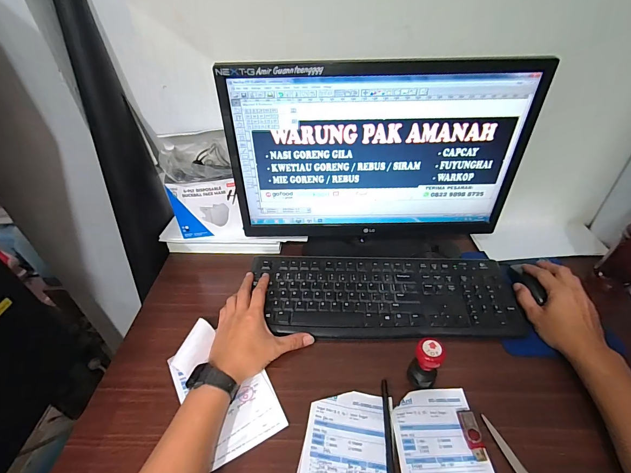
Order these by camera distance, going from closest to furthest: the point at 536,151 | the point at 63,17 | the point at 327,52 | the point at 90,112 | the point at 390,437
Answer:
the point at 390,437 → the point at 63,17 → the point at 90,112 → the point at 327,52 → the point at 536,151

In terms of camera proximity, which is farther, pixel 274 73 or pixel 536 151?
pixel 536 151

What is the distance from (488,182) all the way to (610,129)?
0.310 m

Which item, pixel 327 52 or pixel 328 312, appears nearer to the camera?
pixel 328 312

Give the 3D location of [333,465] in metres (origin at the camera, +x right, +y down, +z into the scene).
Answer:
(0.021, 0.263, 0.361)

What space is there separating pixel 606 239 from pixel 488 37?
0.478m

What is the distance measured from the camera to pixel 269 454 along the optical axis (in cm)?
37.1

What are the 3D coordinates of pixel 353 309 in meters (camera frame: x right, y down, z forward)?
(0.060, 0.116, 0.502)

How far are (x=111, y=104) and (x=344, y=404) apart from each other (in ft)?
1.881

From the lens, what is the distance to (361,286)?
531mm

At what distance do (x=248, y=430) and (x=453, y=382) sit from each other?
11.03 inches

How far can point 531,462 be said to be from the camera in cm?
35.6

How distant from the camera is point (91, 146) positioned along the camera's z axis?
0.525 meters

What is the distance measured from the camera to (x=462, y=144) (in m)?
0.460

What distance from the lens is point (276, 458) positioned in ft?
1.207

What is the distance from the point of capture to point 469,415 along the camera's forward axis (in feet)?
1.271

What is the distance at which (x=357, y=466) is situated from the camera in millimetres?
360

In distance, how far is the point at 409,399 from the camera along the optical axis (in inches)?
16.12

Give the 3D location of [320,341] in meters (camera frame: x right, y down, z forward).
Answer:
(0.008, 0.160, 0.478)

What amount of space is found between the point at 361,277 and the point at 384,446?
247mm

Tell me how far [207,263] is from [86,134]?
0.293 meters

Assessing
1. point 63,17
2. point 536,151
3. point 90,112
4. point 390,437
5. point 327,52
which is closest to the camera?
point 390,437

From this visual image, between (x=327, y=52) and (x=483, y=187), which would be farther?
(x=327, y=52)
